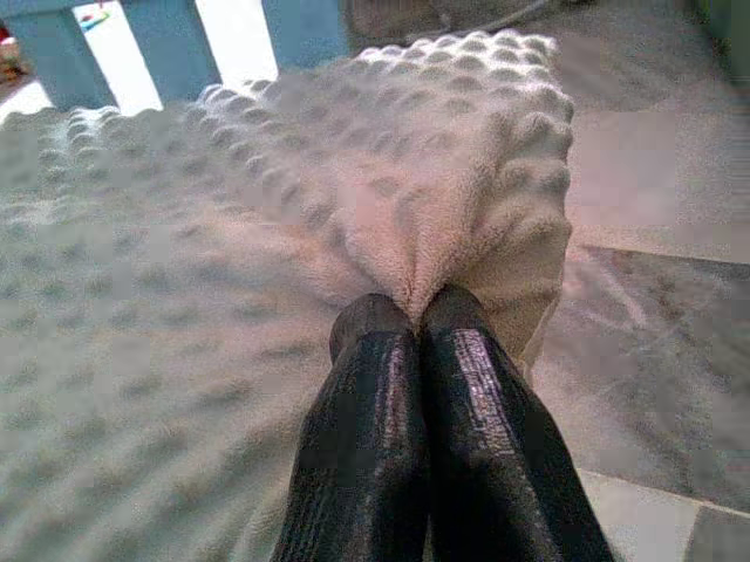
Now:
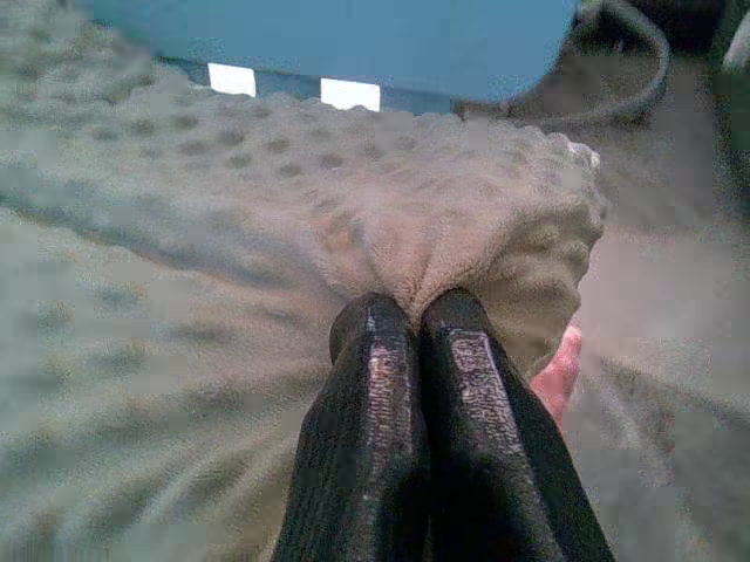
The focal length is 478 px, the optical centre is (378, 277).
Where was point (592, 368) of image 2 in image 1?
[584, 258]
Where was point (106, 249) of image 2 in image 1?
out of view
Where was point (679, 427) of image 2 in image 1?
[682, 295]
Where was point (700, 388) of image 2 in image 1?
[697, 252]
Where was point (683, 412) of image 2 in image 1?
[684, 279]
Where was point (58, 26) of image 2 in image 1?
out of view
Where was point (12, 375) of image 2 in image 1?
out of view
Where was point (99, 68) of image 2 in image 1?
out of view
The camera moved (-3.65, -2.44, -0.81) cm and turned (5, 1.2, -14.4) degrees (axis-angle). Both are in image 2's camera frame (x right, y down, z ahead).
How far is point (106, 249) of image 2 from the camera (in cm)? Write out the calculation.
Match in image 1: out of view, so can't triangulate
Depth ~ 14.0 cm
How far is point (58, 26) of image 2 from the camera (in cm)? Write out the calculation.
Match in image 1: out of view, so can't triangulate
Depth ~ 27.8 cm
